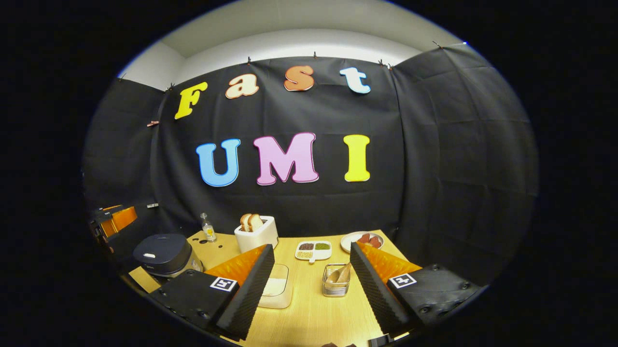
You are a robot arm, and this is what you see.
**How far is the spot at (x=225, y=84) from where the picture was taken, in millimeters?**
approximately 749 mm

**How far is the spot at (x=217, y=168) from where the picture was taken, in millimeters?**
approximately 822 mm

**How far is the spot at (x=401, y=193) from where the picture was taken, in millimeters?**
approximately 966 mm

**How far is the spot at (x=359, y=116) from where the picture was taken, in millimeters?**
approximately 891 mm

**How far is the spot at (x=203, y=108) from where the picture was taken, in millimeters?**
approximately 733 mm

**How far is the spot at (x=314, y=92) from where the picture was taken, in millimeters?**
approximately 847 mm

